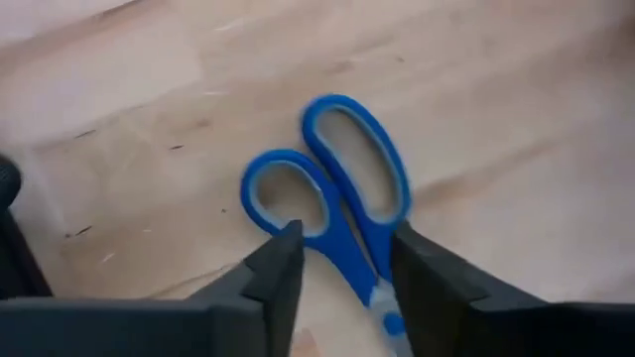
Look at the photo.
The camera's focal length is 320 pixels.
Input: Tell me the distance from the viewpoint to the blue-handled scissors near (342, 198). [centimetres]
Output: ~16cm
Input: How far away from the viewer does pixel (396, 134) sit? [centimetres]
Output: ~16cm
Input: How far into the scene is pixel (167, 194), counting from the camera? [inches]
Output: ~6in
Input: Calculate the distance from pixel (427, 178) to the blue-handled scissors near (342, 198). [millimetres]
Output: ~46mm
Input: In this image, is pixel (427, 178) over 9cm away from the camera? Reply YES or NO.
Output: YES
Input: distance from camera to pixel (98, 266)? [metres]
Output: ~0.16m
